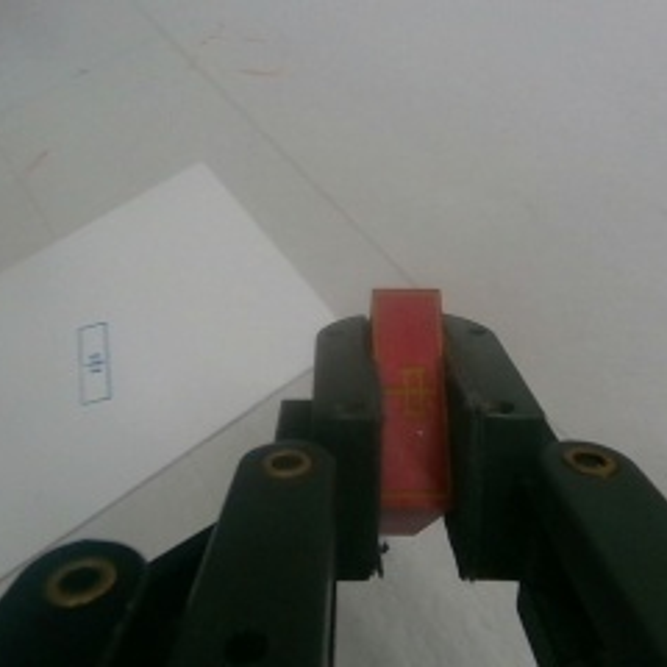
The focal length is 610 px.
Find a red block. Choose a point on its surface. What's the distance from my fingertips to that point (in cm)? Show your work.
Where the fingertips would meet: pixel (394, 368), depth ≈ 11.2 cm
Red block: pixel (407, 309), depth ≈ 9.8 cm
Ahead = object depth − fingertip depth = 9.8 − 11.2 = -1.4 cm
Right of the fingertips ≈ 0.1 cm
Down from the fingertips ≈ -1.0 cm
Distance = √(ahead² + right² + down²) = √((-1.4)² + 0.1² + (-1.0)²) = 1.7 cm
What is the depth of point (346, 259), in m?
0.213
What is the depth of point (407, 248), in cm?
21.3
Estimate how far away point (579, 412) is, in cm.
17.8
